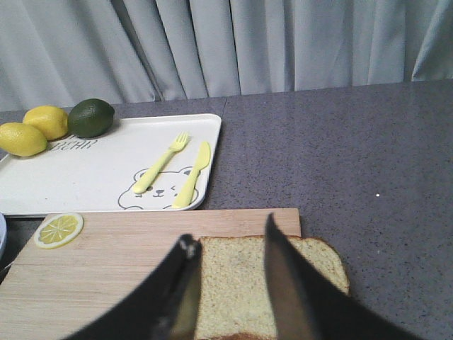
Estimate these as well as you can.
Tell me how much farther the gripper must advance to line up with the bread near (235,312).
About 138 mm.
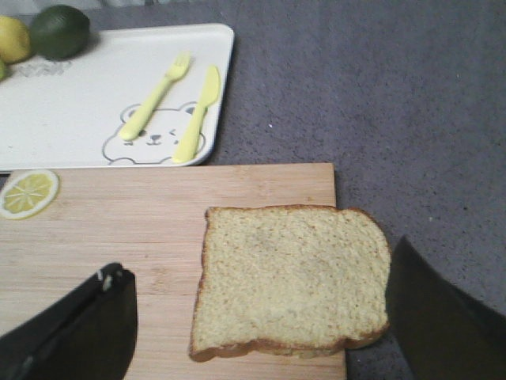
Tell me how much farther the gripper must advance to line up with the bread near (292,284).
About 140 mm.
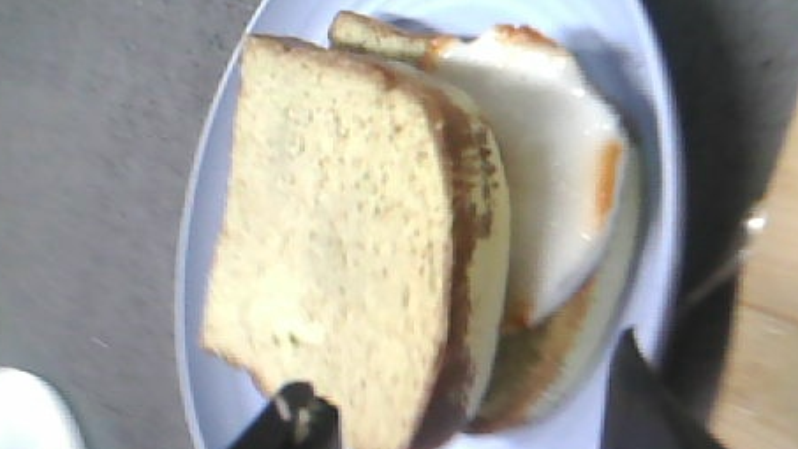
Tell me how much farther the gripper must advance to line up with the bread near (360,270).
About 97 mm.
